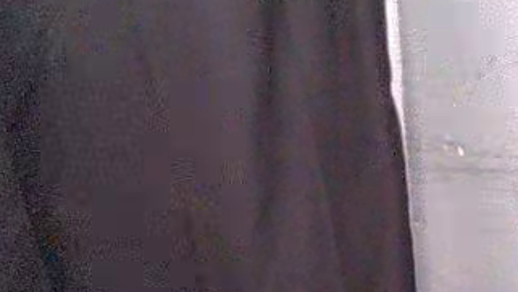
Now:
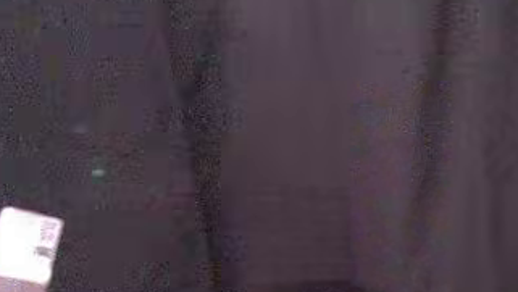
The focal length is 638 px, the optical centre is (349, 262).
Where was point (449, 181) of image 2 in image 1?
[292, 197]
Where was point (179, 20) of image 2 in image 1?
out of view
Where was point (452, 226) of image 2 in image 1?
[300, 241]
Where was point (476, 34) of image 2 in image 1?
[304, 57]
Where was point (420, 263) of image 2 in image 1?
[272, 279]
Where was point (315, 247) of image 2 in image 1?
[164, 271]
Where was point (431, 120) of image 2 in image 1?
[269, 140]
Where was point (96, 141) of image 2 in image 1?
out of view
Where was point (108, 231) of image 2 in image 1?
out of view
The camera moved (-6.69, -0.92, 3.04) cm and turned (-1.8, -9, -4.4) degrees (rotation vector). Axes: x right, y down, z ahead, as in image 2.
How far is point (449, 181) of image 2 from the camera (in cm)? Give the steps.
Same point in image 1: (292, 197)
Lens distortion: small
Without the rotation = (292, 197) rotated by (1.8, 9, 4.4) degrees = (398, 176)
Disparity in x = 398 - 449 = -51 px
Pixels from centre = 398 - 349 = 49 px
Depth = (focal length * move right - pixels from centre * move ahead) / disparity = (638 * (-6.69) - 49 * 3.04) / (-51) = (-4268.22 - 148.96) / (-51) = -4417.18 / (-51) = 86.6 cm
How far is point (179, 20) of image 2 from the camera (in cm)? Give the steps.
Same point in image 1: out of view, so can't triangulate
Estimated depth ≈ 72.0 cm
